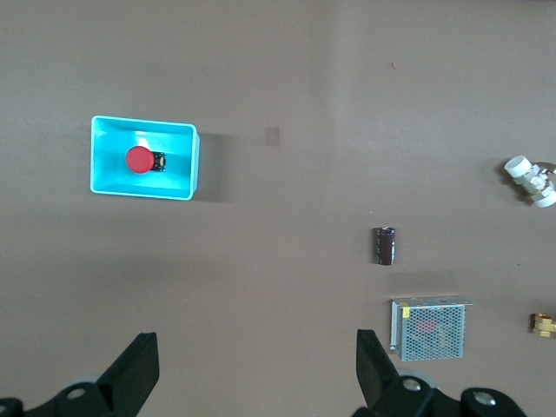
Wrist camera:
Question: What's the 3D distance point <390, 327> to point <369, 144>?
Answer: 32.9 centimetres

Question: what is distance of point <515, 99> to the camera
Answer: 57.2 centimetres

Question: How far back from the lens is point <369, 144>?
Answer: 56.7 centimetres

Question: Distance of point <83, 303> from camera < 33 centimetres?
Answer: no

